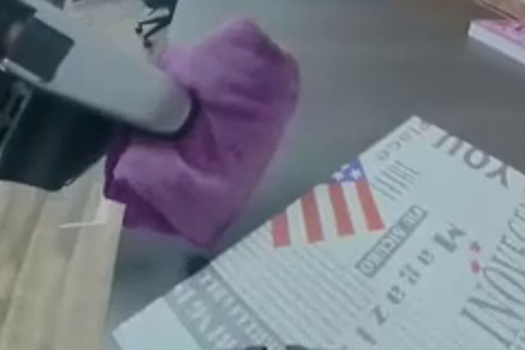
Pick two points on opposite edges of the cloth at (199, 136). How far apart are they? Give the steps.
True size ≈ 10.8 cm
Edges: (151, 231), (257, 24)
Apparent size = √((257 − 151)² + (231 − 24)²) = 233 px
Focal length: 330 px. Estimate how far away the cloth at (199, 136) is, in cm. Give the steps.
Depth = focal length × true size ÷ apparent size = 330 × 10.8 ÷ 233 = 15.3 cm
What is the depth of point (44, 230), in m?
1.047
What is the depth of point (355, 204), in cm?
18.5
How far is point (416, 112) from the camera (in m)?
0.323
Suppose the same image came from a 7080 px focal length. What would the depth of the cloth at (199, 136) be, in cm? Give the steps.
Depth = focal length × true size ÷ apparent size = 7080 × 10.8 ÷ 233 = 328.2 cm
